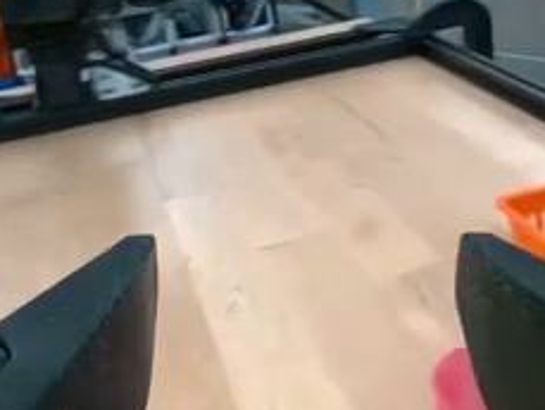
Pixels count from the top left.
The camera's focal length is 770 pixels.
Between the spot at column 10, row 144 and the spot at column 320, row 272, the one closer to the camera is the spot at column 320, row 272.
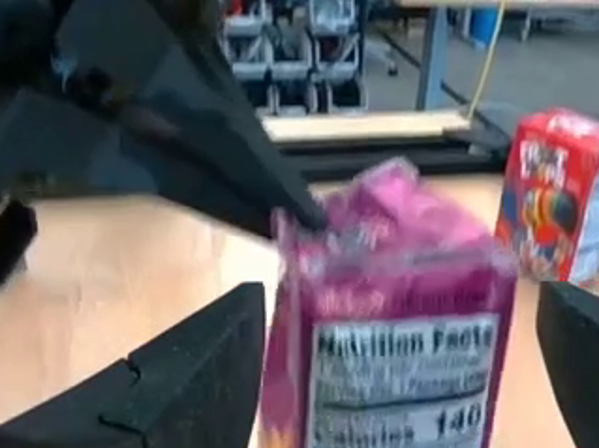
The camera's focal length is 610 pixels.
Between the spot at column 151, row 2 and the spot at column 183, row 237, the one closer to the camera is the spot at column 151, row 2.
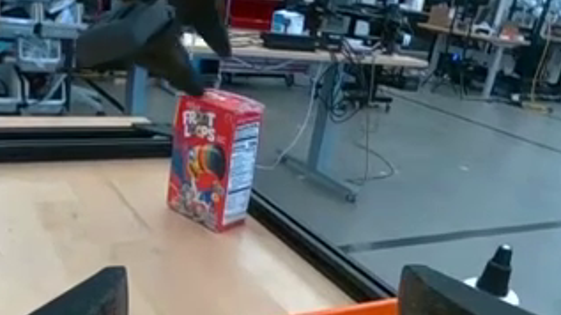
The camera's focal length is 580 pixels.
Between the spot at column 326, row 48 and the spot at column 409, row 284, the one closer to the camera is the spot at column 409, row 284.
